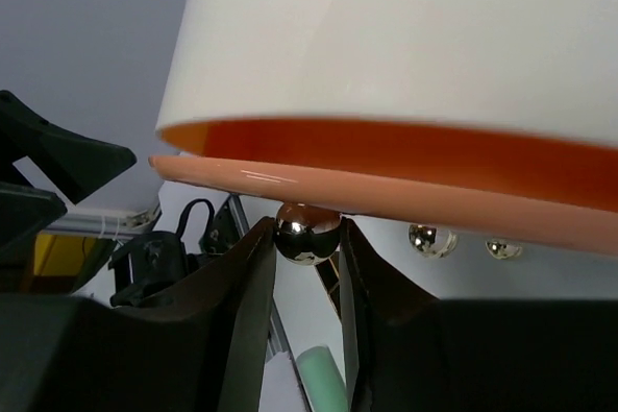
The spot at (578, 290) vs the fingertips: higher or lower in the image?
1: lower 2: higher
1
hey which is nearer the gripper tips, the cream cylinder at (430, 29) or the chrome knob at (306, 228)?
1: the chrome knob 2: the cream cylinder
1
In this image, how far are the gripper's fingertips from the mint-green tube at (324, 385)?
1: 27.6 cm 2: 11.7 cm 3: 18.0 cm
1
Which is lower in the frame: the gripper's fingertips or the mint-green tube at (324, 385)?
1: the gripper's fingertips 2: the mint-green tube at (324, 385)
2
